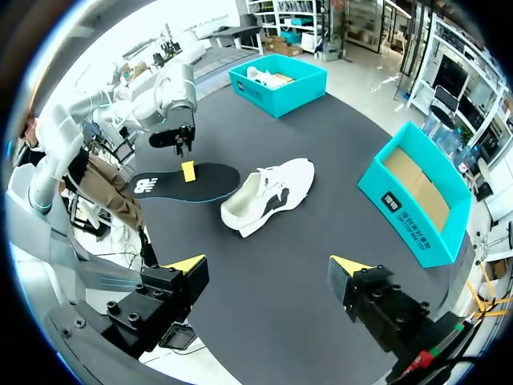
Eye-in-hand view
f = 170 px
Please work out how wide the shoe at column 273, row 190 is. 4.7 inches.
